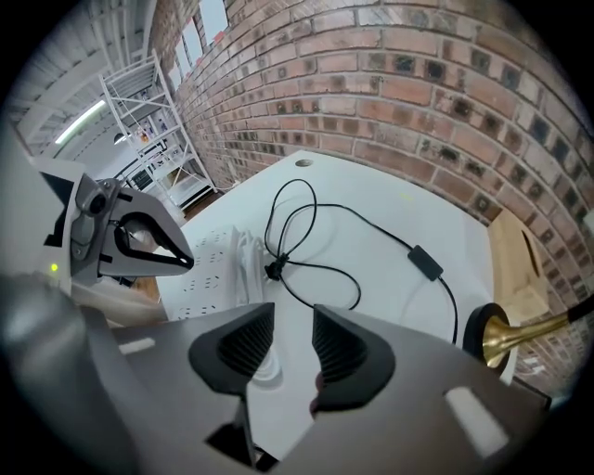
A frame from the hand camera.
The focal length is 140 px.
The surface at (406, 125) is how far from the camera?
22.8cm

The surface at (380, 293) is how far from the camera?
17.0cm

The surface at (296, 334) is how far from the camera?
15.6cm

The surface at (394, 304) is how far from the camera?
15.7cm

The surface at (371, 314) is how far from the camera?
15.6cm

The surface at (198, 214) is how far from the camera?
32.8cm

